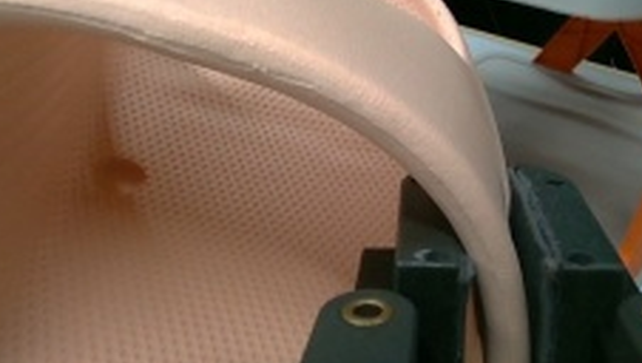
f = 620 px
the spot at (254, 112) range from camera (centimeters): 17.3
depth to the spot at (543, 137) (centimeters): 42.3
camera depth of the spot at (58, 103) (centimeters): 14.8
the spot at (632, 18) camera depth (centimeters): 18.8
